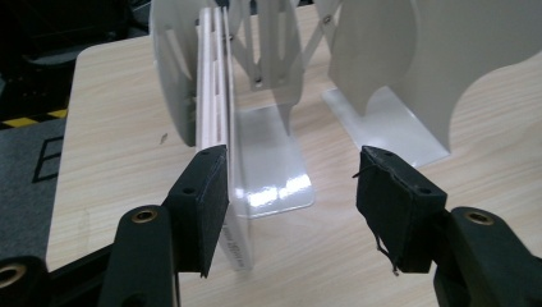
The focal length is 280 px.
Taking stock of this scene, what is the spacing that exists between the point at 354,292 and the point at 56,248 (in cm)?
25.6

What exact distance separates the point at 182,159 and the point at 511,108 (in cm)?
38.8

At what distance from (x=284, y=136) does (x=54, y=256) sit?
0.24 m

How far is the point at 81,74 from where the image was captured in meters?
0.38

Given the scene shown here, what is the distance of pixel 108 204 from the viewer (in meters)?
0.27

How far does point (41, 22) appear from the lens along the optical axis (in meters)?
1.24

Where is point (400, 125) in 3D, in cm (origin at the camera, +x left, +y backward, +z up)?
(-14.8, -31.1, 3.1)

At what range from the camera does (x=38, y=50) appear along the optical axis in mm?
1316

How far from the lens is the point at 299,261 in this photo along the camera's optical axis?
0.23m

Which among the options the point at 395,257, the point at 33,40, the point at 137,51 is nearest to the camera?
the point at 395,257

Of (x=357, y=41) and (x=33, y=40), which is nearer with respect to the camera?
(x=357, y=41)

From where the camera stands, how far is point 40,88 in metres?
1.19

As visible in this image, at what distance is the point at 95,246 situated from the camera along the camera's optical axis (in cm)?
24.2

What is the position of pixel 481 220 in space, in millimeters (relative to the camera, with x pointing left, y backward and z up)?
(-51, -66, -16)

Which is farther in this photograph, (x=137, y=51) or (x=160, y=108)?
(x=137, y=51)

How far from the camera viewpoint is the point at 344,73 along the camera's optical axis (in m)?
0.30

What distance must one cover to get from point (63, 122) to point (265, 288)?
4.270 feet

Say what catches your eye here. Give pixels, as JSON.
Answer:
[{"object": "book", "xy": [212, 122]}]
